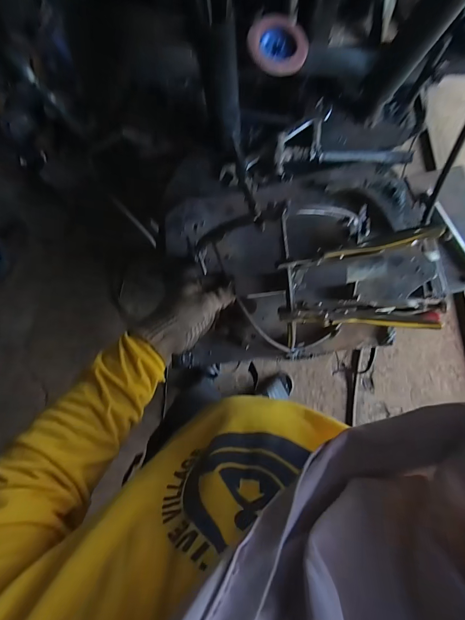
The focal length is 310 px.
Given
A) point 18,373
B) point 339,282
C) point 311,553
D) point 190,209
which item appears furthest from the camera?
point 18,373

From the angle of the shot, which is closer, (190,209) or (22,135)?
(190,209)

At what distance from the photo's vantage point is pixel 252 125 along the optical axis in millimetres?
542

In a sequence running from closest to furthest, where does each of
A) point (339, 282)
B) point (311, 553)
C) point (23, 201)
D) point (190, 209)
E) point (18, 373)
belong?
point (311, 553) < point (339, 282) < point (190, 209) < point (18, 373) < point (23, 201)

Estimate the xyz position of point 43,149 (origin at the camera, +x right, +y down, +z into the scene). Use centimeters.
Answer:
(-82.4, -70.2, 133.0)

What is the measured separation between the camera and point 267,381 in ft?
4.178

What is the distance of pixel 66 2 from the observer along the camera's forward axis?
4.185ft

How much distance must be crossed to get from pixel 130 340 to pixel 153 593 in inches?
9.23

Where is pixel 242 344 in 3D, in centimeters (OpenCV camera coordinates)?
(1.6, 5.2, 46.2)

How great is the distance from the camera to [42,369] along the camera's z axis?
127.9 cm

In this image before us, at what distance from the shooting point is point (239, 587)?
143mm

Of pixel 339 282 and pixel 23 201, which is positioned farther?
pixel 23 201

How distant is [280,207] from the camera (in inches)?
14.66

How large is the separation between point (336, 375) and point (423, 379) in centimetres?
34.5

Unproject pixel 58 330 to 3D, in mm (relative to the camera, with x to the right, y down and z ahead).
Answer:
(-755, 91, 1321)

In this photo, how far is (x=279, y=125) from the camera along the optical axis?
531 millimetres

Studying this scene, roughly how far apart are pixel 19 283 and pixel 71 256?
16.45 inches

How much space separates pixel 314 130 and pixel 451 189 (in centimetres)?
49.5

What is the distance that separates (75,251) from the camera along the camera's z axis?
132.7 cm

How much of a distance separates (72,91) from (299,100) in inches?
56.84

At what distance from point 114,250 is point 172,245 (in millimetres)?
970

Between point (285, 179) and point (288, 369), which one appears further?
point (288, 369)

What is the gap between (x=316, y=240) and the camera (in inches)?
19.69
